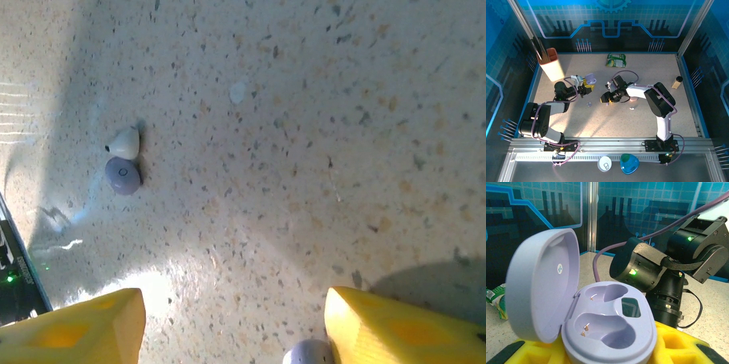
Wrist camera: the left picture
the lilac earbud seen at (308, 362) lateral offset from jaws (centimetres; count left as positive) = -2
